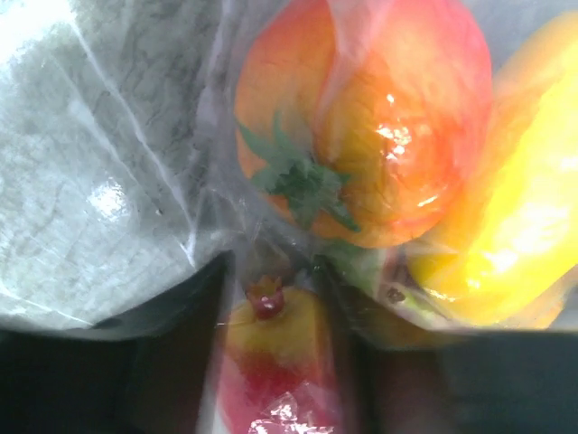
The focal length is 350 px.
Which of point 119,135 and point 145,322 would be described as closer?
point 145,322

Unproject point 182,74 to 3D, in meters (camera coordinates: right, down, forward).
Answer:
(-0.037, -0.051, 0.125)

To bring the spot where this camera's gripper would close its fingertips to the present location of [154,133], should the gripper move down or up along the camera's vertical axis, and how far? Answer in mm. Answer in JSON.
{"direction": "up", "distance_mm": 50}

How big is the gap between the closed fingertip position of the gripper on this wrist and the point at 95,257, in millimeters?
76

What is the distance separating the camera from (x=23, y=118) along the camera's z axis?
0.380 feet

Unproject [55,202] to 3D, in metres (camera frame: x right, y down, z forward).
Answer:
(-0.088, -0.007, 0.133)

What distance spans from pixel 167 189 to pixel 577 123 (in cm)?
15.6

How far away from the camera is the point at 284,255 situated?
0.176 metres

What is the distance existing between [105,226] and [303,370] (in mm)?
98

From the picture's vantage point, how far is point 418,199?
111mm

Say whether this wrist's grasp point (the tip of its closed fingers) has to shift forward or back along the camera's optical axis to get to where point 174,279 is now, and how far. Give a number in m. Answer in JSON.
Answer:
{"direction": "forward", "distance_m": 0.021}

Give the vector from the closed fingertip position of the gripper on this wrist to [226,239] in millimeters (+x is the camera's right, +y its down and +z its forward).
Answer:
(-23, -8, 19)

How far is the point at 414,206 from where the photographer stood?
112mm

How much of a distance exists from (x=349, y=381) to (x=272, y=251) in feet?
0.369

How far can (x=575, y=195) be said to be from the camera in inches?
5.05

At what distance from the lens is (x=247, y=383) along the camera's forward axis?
13.2 cm

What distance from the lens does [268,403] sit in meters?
0.129

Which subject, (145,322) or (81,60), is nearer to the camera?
(145,322)

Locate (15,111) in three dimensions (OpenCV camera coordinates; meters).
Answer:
(-0.089, -0.035, 0.114)

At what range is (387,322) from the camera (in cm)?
8.1

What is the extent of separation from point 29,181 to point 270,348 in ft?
0.351

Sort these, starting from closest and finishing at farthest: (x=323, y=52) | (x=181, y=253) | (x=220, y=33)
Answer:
(x=323, y=52) → (x=220, y=33) → (x=181, y=253)

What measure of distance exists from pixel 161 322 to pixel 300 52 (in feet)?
0.272

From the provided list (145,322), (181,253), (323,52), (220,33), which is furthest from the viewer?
(181,253)

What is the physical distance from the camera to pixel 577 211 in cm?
13.0

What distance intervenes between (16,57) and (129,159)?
44 millimetres

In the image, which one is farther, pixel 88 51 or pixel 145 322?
pixel 88 51
